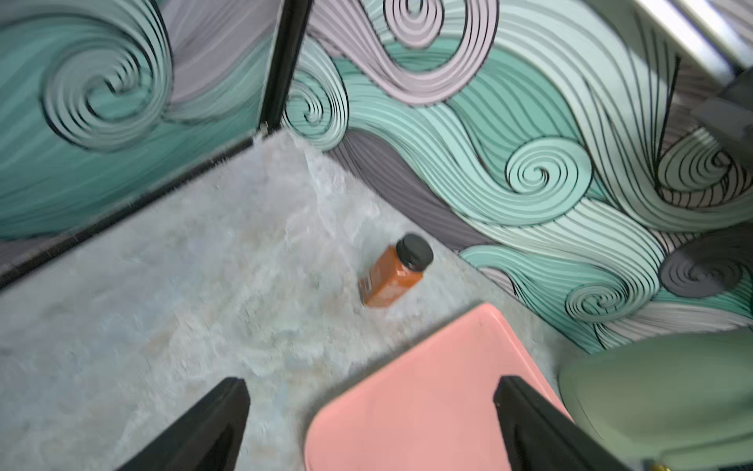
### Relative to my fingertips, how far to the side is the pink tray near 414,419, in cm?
Right by 4.5 centimeters

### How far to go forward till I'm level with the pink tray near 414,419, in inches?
About 4.2 inches

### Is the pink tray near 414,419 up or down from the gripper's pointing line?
Down

